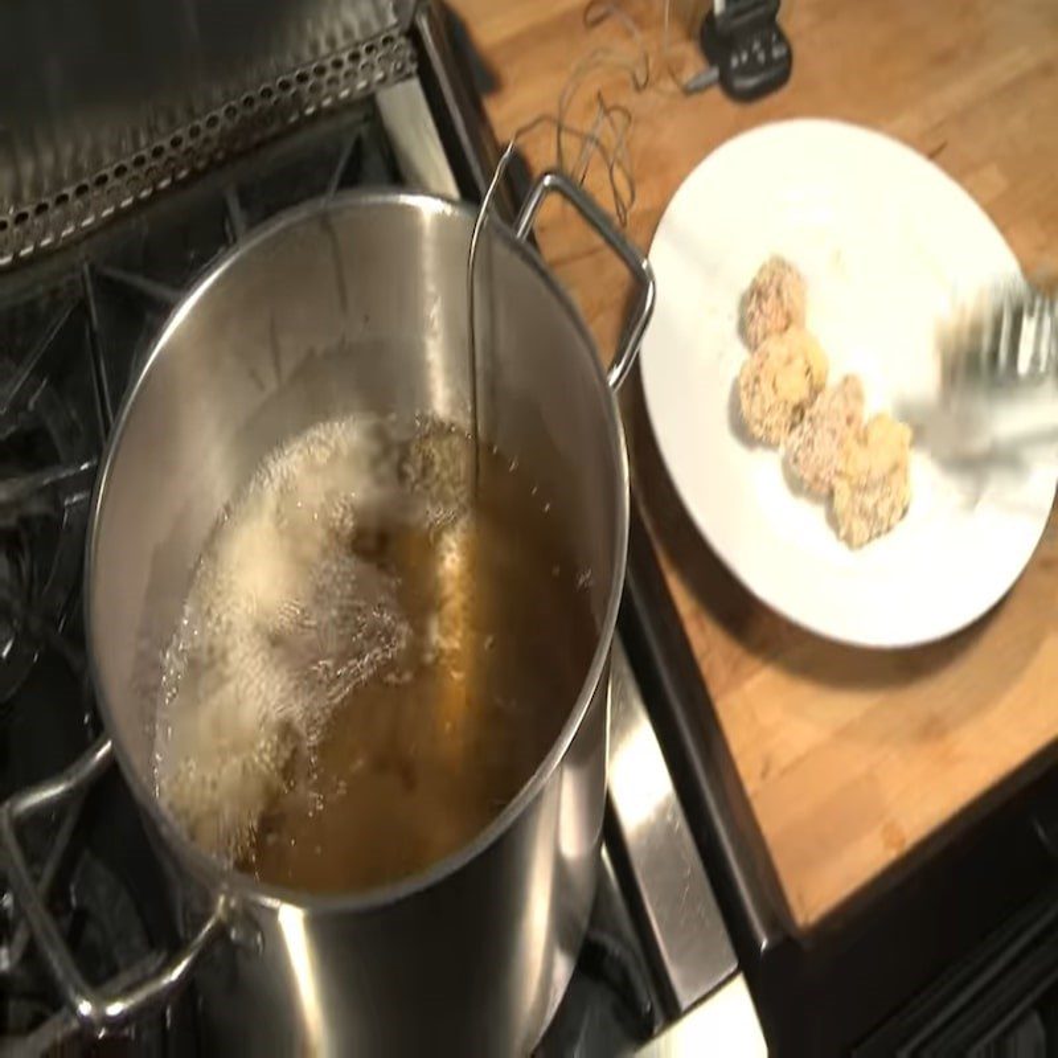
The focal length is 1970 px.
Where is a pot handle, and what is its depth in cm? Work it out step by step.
Position in the image: (610, 241)
Endpoints: (549, 169), (642, 339)
Size in pixels = sqrt((642 - 549)**2 + (339 - 169)**2) = 194 px
Actual size ~ 7.7 cm
Distance from the camera = focal length * actual size / size in pixels = 1970 * 7.7 / 194 = 78.2 cm
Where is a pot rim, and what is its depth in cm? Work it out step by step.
Position in the image: (601, 650)
Endpoints: (325, 909), (405, 195)
Size in pixels = sqrt((405 - 325)**2 + (909 - 195)**2) = 718 px
Actual size ~ 24.2 cm
Distance from the camera = focal length * actual size / size in pixels = 1970 * 24.2 / 718 = 66.4 cm
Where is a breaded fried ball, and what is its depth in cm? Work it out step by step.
Position in the image: (873, 480)
Endpoints: (854, 546), (890, 417)
Size in pixels = sqrt((890 - 854)**2 + (546 - 417)**2) = 134 px
Actual size ~ 6.5 cm
Distance from the camera = focal length * actual size / size in pixels = 1970 * 6.5 / 134 = 95.6 cm
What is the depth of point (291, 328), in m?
0.852
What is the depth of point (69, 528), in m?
0.850
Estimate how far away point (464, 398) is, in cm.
89.1
